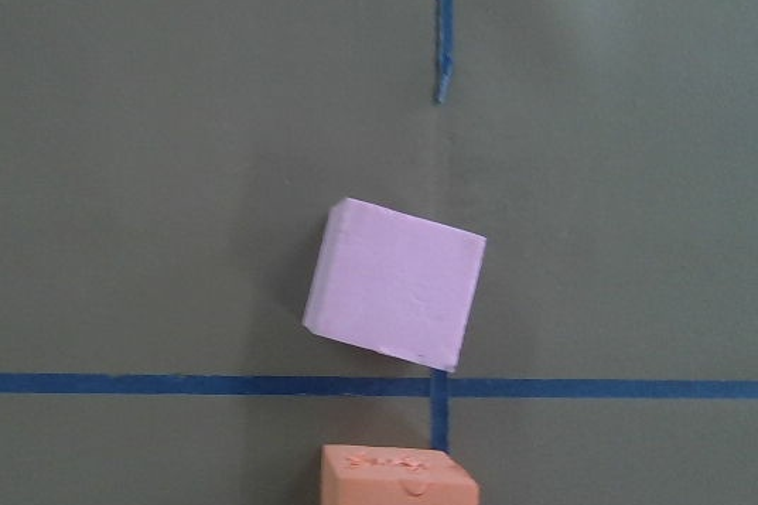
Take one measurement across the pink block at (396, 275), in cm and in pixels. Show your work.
Physical size ≈ 5.9 cm
Endpoints: (376, 350), (413, 216)
Size in pixels = √((413 - 376)² + (350 - 216)²) = 139 px
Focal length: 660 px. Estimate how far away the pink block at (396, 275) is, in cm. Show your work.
Distance from the camera = focal length × physical size / size in pixels = 660 × 5.9 / 139 = 28.0 cm
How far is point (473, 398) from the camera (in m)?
0.341
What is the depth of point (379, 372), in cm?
33.7
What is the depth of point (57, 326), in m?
0.324
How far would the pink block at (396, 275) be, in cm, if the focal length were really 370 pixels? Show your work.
Distance from the camera = focal length × physical size / size in pixels = 370 × 5.9 / 139 = 15.7 cm
